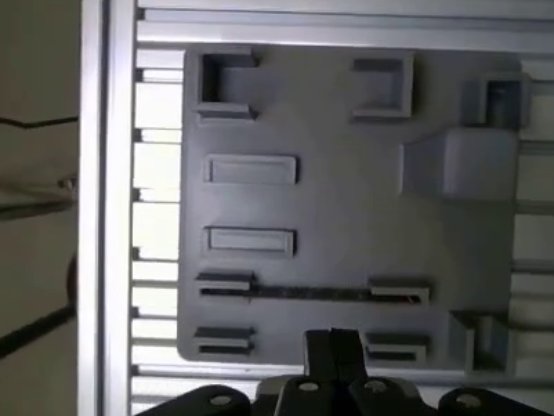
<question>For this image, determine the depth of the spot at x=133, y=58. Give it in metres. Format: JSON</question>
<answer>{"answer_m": 0.361}</answer>
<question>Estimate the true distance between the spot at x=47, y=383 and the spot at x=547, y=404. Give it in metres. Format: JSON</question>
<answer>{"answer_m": 1.076}</answer>
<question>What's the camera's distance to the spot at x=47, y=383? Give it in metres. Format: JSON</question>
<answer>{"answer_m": 1.167}</answer>
